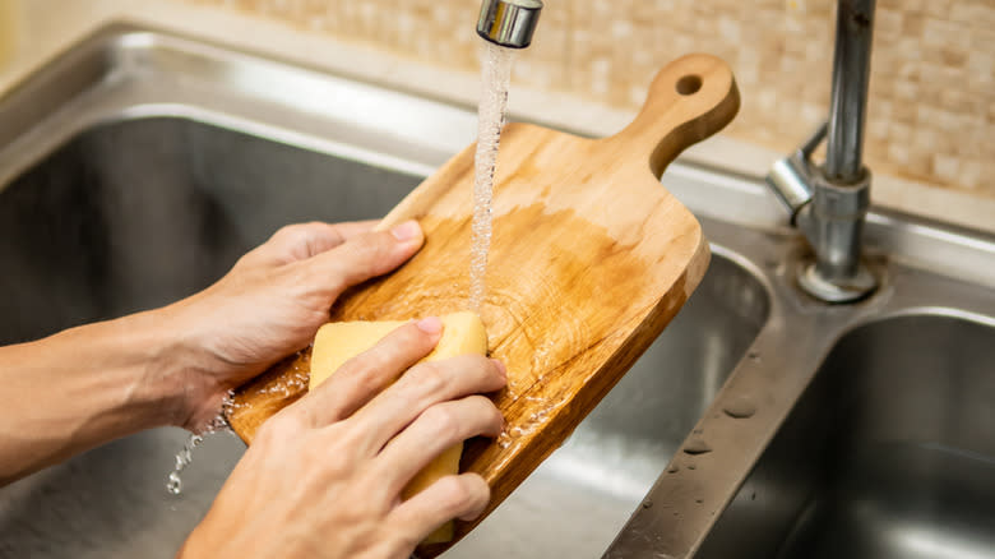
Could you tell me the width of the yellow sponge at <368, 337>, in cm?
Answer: The yellow sponge at <368, 337>: about 9.2 cm.
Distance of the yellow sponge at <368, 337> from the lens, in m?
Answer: It's about 0.877 m away.
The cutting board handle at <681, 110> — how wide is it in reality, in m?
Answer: 0.044 m wide.
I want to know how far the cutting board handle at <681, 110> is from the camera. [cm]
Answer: 94.8 cm or so.
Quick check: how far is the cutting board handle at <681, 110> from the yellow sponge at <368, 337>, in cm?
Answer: They're about 22.1 cm apart.
